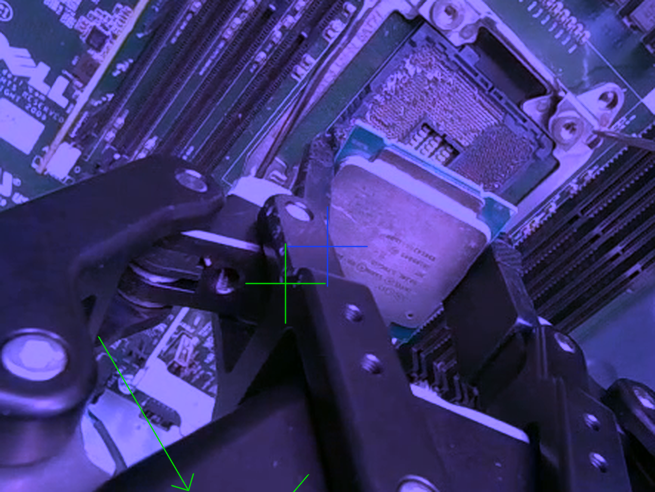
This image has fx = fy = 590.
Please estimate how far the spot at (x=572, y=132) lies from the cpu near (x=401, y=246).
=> 6.1cm
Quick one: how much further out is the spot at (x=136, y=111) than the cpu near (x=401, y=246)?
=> 2.4cm
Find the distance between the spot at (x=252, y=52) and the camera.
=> 15.6cm
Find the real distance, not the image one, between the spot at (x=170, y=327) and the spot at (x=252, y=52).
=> 10.0cm
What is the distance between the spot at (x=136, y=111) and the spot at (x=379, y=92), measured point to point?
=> 6.7cm
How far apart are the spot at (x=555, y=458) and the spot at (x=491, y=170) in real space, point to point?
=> 10.3cm
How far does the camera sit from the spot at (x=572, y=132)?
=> 15.7cm
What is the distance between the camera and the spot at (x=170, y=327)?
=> 20.6cm
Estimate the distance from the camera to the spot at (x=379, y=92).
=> 15.8cm
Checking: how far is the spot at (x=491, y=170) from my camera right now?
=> 16.8cm
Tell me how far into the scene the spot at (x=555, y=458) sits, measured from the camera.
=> 8.1cm
